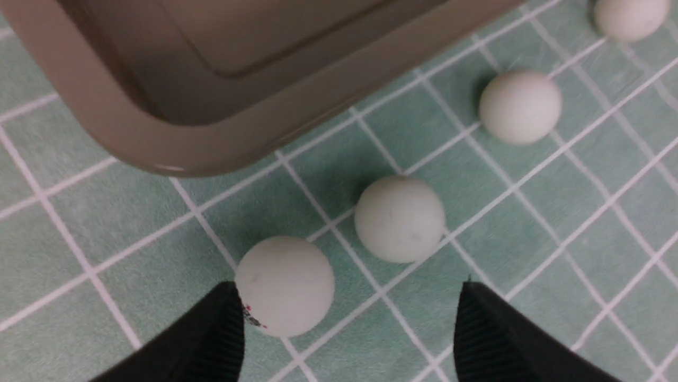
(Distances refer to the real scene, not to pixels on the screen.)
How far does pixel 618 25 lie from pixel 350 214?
0.178 m

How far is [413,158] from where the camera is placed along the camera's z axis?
20.2cm

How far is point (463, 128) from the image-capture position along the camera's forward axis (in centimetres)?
21.2

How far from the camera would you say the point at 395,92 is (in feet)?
0.679

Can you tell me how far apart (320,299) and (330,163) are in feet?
0.193

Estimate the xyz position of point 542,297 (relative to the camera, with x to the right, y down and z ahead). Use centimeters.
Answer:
(8.5, 4.2, 20.2)

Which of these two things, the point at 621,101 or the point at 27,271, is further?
the point at 621,101

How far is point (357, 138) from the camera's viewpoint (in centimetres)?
19.8

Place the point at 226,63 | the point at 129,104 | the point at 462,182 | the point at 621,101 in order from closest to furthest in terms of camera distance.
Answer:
the point at 129,104, the point at 226,63, the point at 462,182, the point at 621,101

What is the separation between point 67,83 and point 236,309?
0.056 meters

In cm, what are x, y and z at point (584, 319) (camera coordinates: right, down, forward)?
(10.4, 5.2, 20.5)

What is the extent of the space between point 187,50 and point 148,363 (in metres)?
0.135

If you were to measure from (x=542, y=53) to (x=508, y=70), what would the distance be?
0.078 feet

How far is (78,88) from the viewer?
0.089 metres

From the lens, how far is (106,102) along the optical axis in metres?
0.090

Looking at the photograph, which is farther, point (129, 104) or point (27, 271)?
point (27, 271)

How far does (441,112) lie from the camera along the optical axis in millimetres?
211

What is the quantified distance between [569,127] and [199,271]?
7.02 inches

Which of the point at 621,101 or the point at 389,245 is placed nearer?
the point at 389,245

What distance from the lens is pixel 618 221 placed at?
222 mm

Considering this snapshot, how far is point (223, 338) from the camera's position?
0.098 m

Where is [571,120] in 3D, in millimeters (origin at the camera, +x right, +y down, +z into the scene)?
(110, -37, 229)

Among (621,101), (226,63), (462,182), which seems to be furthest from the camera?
(621,101)
